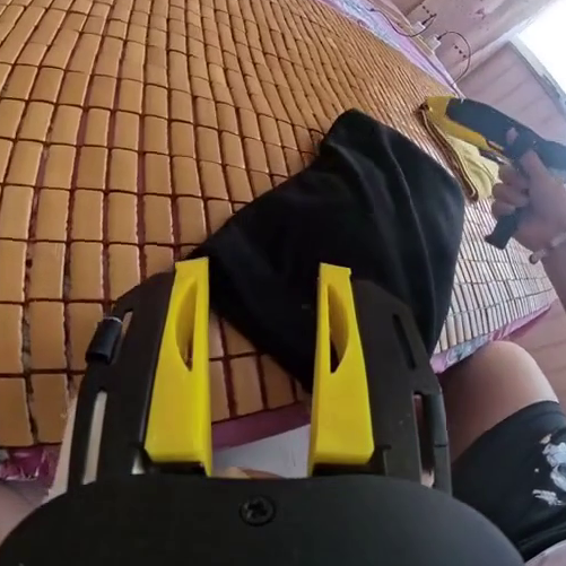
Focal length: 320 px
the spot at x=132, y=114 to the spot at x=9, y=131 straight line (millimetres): 117
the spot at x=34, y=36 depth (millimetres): 212
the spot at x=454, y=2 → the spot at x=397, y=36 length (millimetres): 1350
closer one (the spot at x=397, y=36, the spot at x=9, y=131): spot at x=9, y=131
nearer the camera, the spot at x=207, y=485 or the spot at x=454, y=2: spot at x=207, y=485
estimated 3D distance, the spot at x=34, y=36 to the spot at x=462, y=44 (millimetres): 2333
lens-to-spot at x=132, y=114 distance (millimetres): 257
